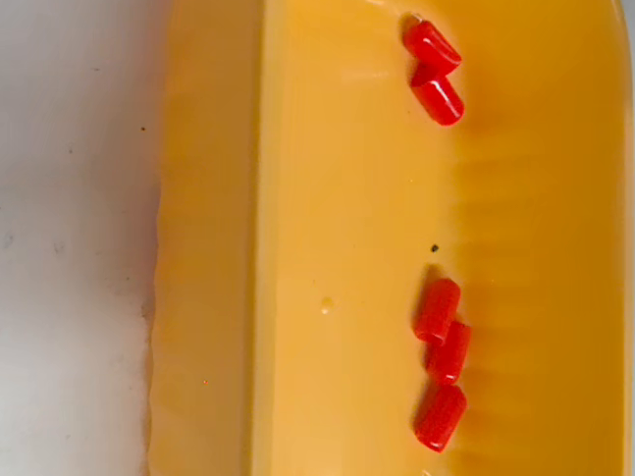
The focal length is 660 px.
viewer distance to the spot at pixel <96, 338>	17.4 cm
distance from camera to the spot at pixel <33, 306>	16.1 cm
viewer distance to the spot at pixel <283, 231>	21.6 cm
the spot at pixel <376, 391> depth estimate	24.7 cm
estimated depth of the spot at pixel <465, 182>	27.6 cm
camera proximity the spot at pixel <132, 12> vs the spot at pixel <428, 460>	the spot at pixel <132, 12>
